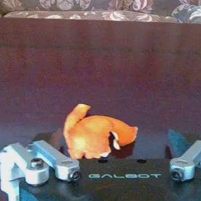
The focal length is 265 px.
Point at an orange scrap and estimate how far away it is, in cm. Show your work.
Position in the image: (94, 135)
Edge pixels: (63, 125), (119, 149)
Apparent span = sqrt((119 - 63)^2 + (149 - 125)^2) = 61 px
True span ≈ 5.2 cm
Depth = focal length * true span / apparent span = 265 * 5.2 / 61 = 22.6 cm
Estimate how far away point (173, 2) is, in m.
1.20
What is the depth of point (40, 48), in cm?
32.7
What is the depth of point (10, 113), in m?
0.25
